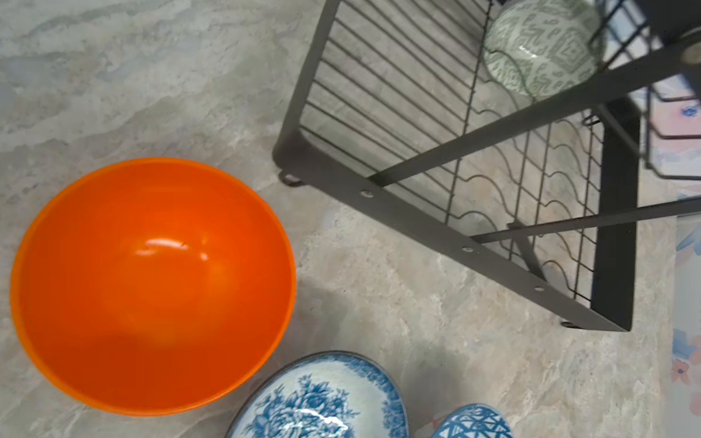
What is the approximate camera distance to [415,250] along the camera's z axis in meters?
0.341

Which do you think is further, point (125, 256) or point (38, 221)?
point (125, 256)

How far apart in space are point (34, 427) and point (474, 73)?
41.9 cm

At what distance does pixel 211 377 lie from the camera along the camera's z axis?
0.211 meters

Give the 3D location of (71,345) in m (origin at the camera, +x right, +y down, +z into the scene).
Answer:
(-0.120, 0.053, 0.194)

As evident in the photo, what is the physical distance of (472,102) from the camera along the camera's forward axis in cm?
40.2

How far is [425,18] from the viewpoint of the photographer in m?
0.387

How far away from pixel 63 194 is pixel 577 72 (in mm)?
432

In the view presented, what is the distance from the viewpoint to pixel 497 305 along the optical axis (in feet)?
1.252

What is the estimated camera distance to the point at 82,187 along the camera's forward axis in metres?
0.192

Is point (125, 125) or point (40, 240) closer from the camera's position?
point (40, 240)

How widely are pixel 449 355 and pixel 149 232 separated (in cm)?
25.2

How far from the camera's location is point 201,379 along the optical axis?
0.690 feet

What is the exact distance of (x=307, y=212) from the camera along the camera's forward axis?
0.981 feet

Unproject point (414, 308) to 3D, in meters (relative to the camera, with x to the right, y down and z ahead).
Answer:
(0.058, 0.074, 0.331)

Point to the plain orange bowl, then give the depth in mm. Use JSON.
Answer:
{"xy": [154, 285], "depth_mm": 233}

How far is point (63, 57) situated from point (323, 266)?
182mm
